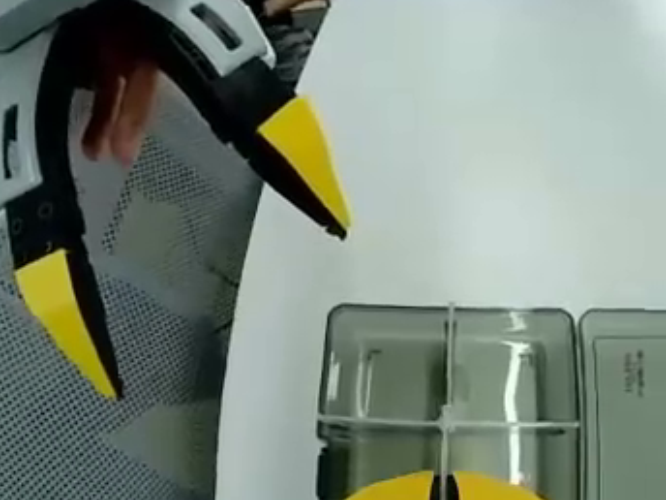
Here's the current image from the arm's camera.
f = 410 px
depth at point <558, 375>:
16.7 centimetres.
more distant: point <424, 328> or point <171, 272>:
Point <171, 272>.
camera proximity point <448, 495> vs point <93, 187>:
Point <448, 495>.
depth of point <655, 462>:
13.6 centimetres.
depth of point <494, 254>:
23.3 centimetres.
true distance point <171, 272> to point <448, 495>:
23.0 centimetres.
